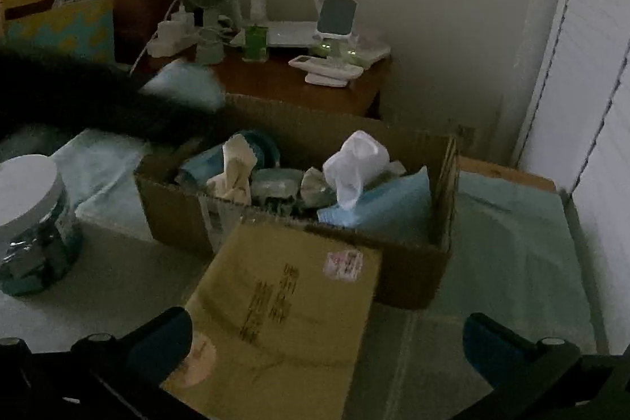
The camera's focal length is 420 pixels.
### Between the white lid and the yellow envelope, which would min() with key set to pixel x return, the white lid or the yellow envelope?
Options: the yellow envelope | the white lid
the white lid

### Swinging the camera right or left: which one points it more at the white lid?
Options: left | right
left

